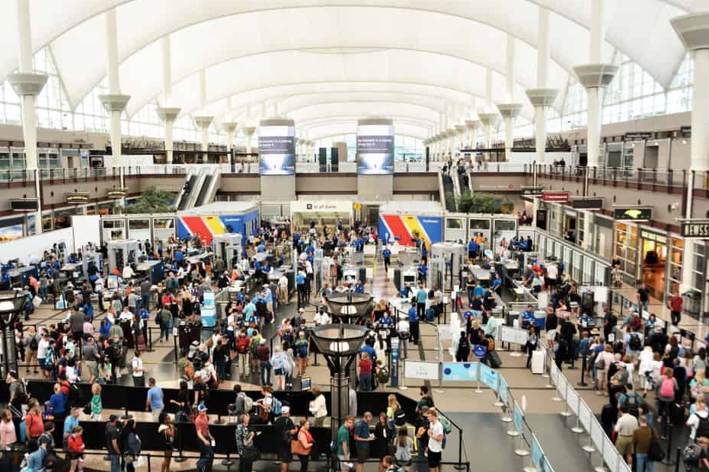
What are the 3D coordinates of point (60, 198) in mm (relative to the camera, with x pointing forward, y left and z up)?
(34101, 15359, 1968)

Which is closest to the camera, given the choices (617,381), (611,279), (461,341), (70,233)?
(617,381)

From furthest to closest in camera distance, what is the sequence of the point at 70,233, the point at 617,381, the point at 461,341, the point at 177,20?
the point at 177,20 > the point at 70,233 > the point at 461,341 > the point at 617,381

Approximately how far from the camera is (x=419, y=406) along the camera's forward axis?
34.9 ft

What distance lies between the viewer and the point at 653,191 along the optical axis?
873 inches

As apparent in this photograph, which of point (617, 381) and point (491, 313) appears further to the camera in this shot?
point (491, 313)

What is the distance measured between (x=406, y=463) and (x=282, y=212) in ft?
109

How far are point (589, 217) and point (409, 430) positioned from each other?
859 inches

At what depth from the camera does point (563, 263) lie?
2515cm

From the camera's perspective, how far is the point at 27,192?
30928mm

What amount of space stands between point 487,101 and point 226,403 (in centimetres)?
5363

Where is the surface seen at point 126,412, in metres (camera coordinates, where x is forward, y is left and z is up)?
(11.85, 4.14, -3.21)

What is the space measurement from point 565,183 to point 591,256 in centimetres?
1147

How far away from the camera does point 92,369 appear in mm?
13548

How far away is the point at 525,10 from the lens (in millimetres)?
41549

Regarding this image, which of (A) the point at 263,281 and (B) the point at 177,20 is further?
(B) the point at 177,20

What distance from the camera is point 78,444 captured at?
31.4ft

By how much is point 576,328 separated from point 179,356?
34.9 feet

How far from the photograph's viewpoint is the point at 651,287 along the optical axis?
2413 centimetres

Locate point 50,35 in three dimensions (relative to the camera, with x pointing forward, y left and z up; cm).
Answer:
(3880, 1802, 1190)

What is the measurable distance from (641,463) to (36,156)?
106 ft

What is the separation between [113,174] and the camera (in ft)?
135

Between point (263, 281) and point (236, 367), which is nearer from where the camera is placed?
point (236, 367)
